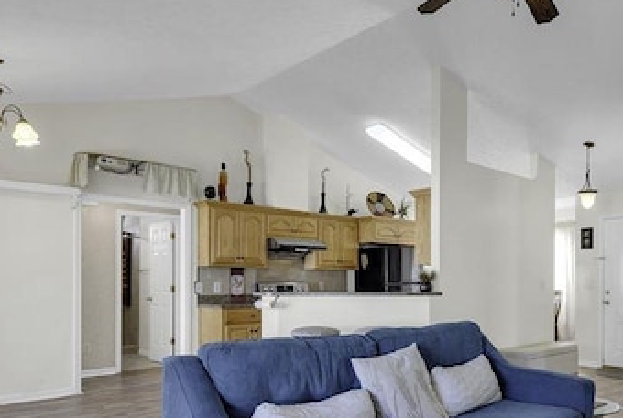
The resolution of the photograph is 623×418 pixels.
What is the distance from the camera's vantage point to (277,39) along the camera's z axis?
14.7 ft

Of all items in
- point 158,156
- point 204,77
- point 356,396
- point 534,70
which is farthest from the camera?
point 158,156

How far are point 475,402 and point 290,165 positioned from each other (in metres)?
5.37

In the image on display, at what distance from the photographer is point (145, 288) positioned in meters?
8.65

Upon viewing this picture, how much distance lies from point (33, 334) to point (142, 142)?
93.2 inches

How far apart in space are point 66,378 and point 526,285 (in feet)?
15.7

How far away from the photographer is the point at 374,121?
651cm

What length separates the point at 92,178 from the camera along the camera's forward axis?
6.40 meters

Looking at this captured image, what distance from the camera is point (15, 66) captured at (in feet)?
14.6

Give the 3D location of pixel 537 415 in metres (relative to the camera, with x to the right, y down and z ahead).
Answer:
(1.14, 1.04, 2.47)

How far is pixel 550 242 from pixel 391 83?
7.87 feet

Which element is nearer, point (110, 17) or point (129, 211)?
point (110, 17)

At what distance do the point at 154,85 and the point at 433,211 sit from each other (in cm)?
279

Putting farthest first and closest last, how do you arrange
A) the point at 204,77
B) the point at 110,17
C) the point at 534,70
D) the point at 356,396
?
the point at 204,77 > the point at 534,70 > the point at 110,17 > the point at 356,396

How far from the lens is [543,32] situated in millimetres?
3900

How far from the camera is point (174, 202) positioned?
6923 mm

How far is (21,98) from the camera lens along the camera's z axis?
5593 mm

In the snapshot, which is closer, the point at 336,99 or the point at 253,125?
the point at 336,99

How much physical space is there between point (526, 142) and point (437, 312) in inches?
92.9

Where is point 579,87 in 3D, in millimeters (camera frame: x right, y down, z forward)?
(2292, -1049, 4414)

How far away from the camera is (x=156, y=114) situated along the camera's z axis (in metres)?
6.96

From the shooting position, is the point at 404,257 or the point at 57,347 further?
the point at 404,257

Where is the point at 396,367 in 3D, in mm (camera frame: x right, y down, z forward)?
(418, 777, 2546)
